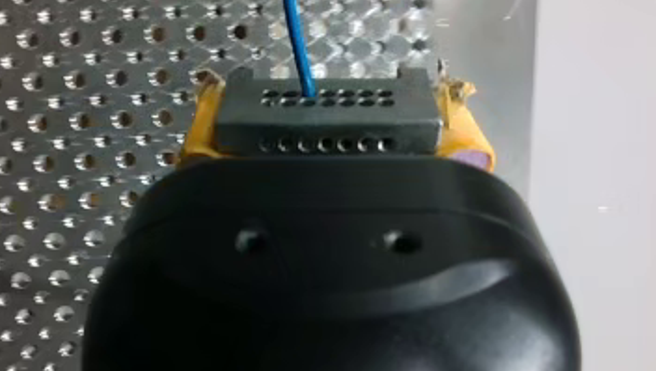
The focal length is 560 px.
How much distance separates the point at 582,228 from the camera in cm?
33.2

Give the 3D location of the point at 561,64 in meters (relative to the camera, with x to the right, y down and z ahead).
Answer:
(0.125, -0.065, 0.308)

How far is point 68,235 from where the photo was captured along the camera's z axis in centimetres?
28.5

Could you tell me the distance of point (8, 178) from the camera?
27.7 centimetres

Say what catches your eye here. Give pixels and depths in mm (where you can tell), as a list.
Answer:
- dark grey connector [323,114]: 121 mm
- perforated table [27,90]: 272 mm
- blue cable [293,34]

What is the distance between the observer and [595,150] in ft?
1.05

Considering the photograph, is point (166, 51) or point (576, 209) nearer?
point (166, 51)

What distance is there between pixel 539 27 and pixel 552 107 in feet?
0.14

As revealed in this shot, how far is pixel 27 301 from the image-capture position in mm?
288

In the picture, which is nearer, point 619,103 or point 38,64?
point 38,64

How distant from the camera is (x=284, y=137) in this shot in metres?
0.12

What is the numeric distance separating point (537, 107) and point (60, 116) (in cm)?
25.0

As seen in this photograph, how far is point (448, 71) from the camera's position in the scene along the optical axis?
29.5 cm

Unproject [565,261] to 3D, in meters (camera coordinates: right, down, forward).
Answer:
(0.141, 0.045, 0.336)

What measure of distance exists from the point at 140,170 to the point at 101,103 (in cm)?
3.8

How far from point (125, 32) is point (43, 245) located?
0.12 m

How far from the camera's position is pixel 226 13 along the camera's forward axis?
0.28 meters

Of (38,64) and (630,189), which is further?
(630,189)
